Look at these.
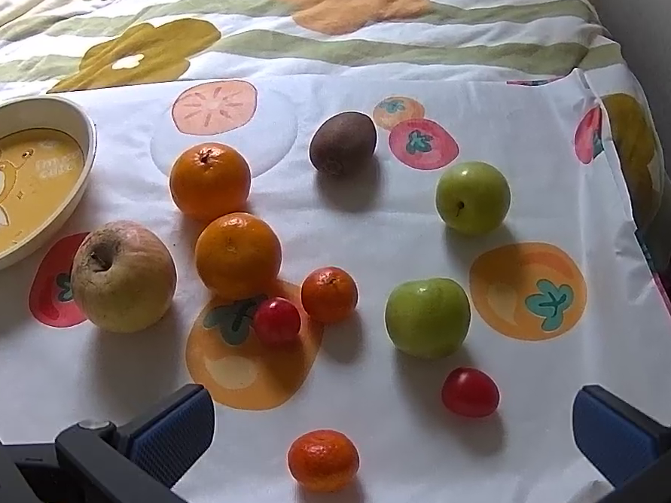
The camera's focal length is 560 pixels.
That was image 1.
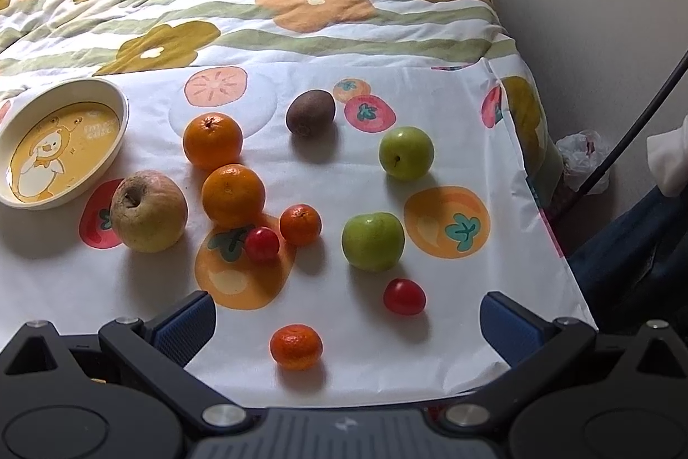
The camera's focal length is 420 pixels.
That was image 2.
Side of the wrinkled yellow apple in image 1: left.
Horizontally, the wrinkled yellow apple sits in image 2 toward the left.
